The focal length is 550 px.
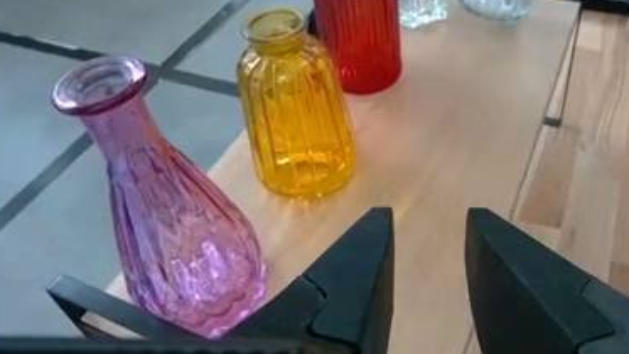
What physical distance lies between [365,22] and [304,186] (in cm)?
12.1

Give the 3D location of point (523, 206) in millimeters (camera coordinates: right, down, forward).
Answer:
(195, 28, 492)

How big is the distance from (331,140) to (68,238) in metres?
1.632

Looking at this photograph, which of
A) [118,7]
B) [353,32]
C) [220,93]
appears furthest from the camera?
[118,7]

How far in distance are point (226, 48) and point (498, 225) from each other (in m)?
2.418

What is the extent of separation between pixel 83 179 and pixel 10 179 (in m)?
0.269

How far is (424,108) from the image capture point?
0.387 m

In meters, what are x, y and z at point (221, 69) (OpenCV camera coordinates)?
(-0.374, -0.443, 2.292)

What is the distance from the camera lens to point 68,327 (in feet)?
5.068

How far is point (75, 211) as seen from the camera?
184.5 centimetres

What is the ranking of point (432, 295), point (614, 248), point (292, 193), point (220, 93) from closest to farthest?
point (432, 295) < point (292, 193) < point (614, 248) < point (220, 93)

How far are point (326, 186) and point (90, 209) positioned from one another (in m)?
1.659

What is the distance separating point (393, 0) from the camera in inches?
14.51

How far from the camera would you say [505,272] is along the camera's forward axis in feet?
0.254

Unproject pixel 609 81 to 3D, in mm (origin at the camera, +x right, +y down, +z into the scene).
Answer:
(341, -109, 587)

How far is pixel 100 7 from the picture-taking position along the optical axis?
2.854 metres

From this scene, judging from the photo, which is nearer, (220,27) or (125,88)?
(125,88)

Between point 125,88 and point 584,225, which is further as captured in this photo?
point 584,225

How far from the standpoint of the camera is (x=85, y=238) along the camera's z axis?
1.753 m

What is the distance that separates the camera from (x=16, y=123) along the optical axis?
224.4 centimetres

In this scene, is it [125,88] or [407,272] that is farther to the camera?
[407,272]

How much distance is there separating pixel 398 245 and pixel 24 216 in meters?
1.829

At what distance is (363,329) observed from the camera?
62 millimetres
